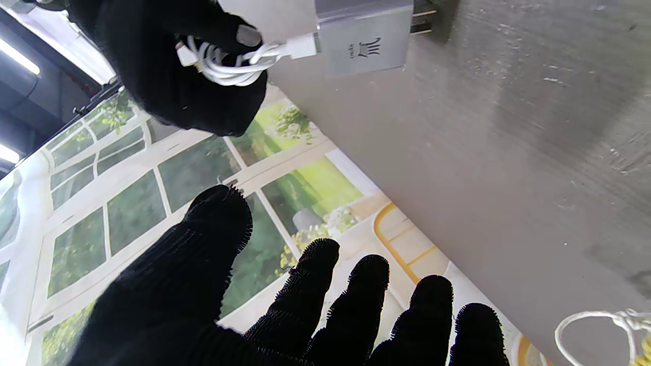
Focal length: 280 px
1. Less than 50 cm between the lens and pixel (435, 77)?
yes
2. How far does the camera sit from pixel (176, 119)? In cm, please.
~19.0 cm
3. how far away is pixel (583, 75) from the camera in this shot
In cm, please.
~11.6 cm
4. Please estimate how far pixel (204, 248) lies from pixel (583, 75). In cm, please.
~16.1 cm
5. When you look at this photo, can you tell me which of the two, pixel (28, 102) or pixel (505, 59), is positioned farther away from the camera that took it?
pixel (28, 102)
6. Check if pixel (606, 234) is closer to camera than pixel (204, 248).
no
